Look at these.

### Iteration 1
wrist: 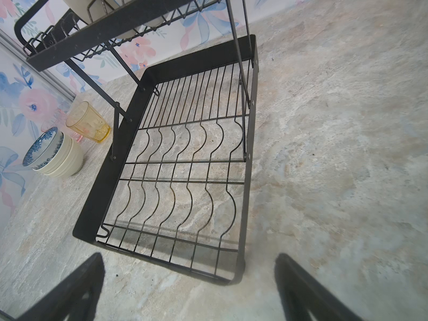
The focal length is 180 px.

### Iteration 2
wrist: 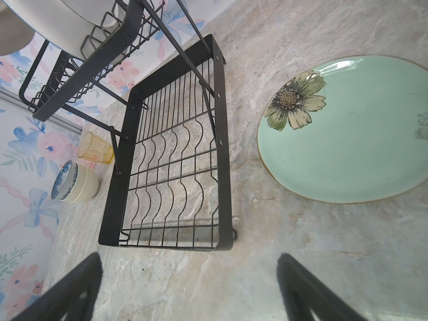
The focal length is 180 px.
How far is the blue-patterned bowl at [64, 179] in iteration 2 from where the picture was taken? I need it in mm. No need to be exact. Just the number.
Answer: 489
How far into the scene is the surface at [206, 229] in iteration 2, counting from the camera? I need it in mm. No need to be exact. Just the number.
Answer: 324
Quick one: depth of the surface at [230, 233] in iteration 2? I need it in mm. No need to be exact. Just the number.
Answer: 268
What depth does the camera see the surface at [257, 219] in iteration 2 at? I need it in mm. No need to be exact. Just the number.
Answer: 290
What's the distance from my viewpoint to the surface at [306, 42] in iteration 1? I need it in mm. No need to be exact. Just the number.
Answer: 409
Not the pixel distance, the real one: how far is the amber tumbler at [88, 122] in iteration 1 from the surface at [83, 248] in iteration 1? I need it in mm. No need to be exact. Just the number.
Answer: 290
